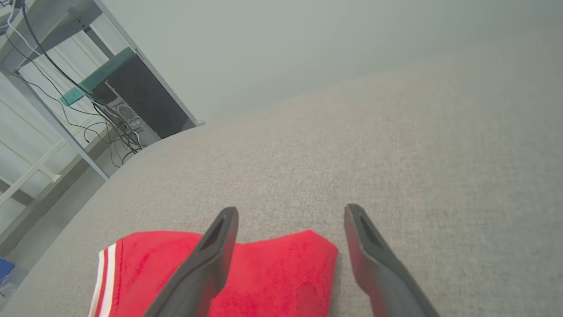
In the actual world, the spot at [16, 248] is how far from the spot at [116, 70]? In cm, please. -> 119.4 centimeters
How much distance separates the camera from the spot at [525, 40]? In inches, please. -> 10.4 inches
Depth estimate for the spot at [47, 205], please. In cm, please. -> 149.5 centimeters
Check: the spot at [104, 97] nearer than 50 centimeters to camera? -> no
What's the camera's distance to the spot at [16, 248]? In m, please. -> 1.378 meters
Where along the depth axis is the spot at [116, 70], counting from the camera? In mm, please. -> 1065 millimeters
